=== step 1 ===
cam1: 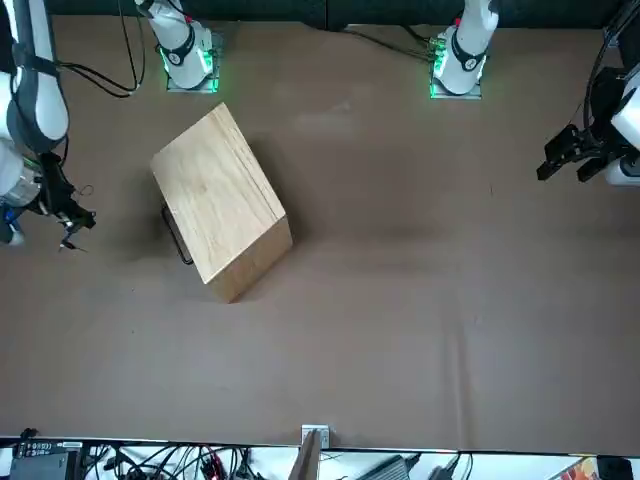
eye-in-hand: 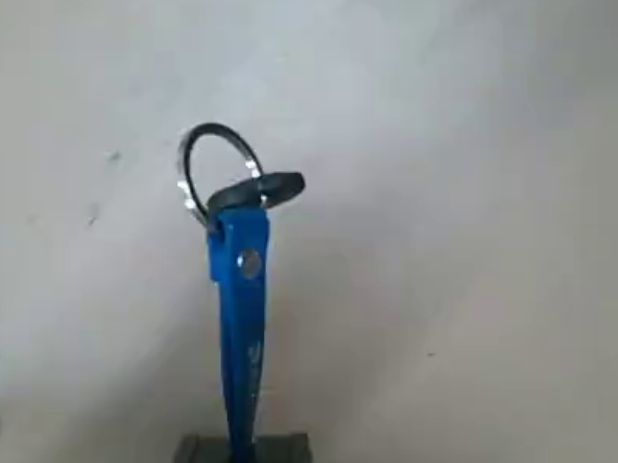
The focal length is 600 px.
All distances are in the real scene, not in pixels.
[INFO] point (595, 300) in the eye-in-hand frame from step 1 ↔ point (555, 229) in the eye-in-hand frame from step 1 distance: 5.3 centimetres
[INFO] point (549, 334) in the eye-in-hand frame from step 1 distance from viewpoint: 37.3 centimetres
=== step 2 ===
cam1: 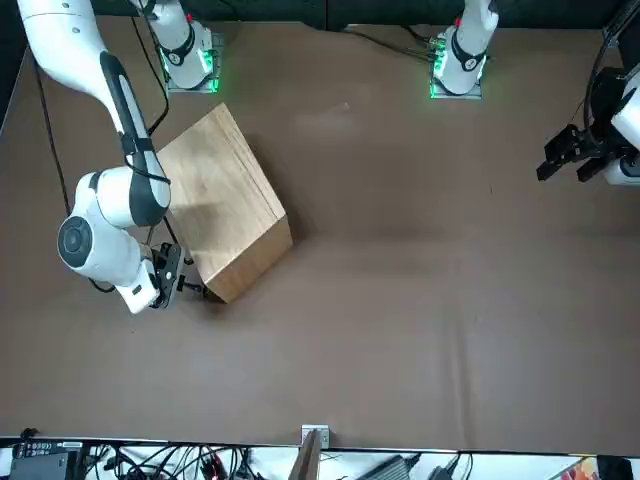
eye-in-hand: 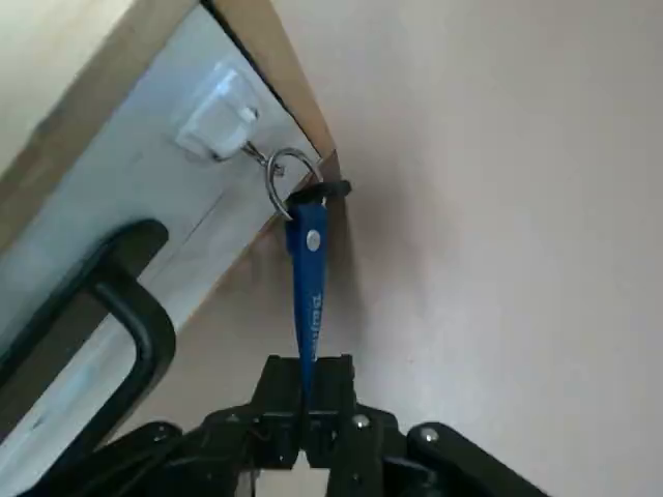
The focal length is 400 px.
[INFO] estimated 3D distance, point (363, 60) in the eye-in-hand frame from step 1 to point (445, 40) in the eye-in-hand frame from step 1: 4.7 centimetres
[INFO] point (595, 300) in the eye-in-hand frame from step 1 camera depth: 37.2 centimetres
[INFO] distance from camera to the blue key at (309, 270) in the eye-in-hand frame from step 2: 13.1 centimetres
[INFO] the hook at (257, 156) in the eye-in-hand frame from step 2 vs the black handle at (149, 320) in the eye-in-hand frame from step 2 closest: the black handle
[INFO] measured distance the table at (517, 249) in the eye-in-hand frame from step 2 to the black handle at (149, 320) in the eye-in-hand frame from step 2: 22.7 centimetres
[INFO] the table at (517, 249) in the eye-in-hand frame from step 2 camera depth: 26.2 centimetres
